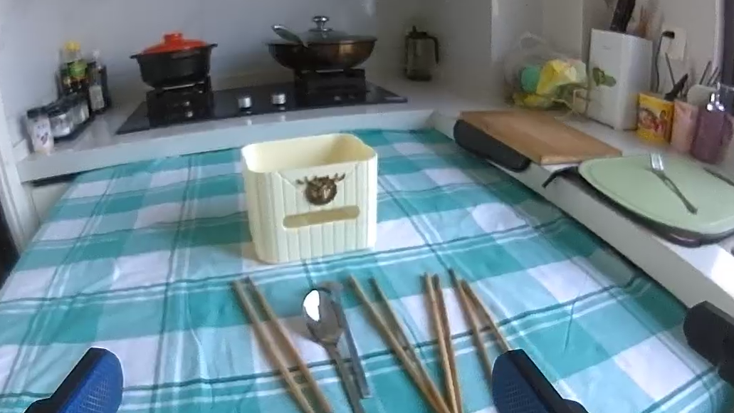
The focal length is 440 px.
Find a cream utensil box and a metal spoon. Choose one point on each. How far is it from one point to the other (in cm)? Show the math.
Cream utensil box: at (310, 191), depth ≈ 51.8 cm
Metal spoon: at (655, 159), depth ≈ 60.1 cm
Difference across the image ≈ 62.8 cm
Depth difference = 60.1 - 51.8 = 8.3 cm
Distance = √(difference across the image² + depth difference²) = √(62.8² + 8.3²) = 63.3 cm
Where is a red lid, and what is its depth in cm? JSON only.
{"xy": [172, 43], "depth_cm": 109.8}
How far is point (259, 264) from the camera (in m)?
0.558
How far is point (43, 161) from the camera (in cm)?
89.2
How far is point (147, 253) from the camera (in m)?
0.594
